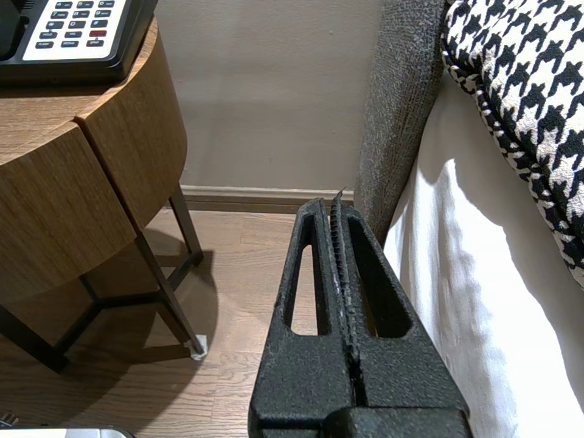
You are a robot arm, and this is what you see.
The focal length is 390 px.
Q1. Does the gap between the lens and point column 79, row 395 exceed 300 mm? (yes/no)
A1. Yes

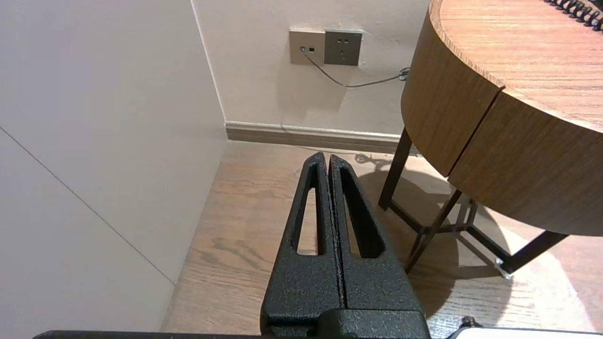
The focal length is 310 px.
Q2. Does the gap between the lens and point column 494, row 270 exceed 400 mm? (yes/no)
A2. Yes

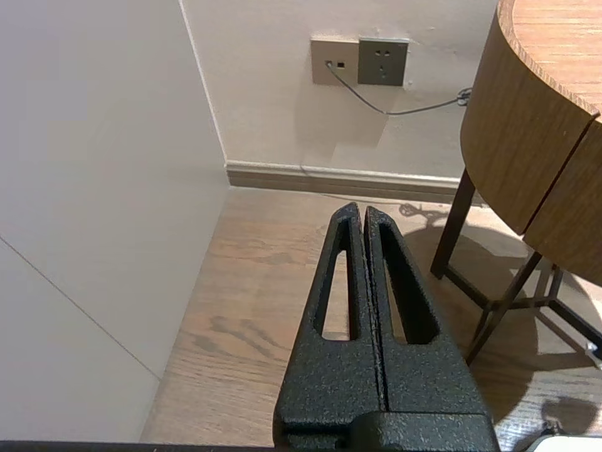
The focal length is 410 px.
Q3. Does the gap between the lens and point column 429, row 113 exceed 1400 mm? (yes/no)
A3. No

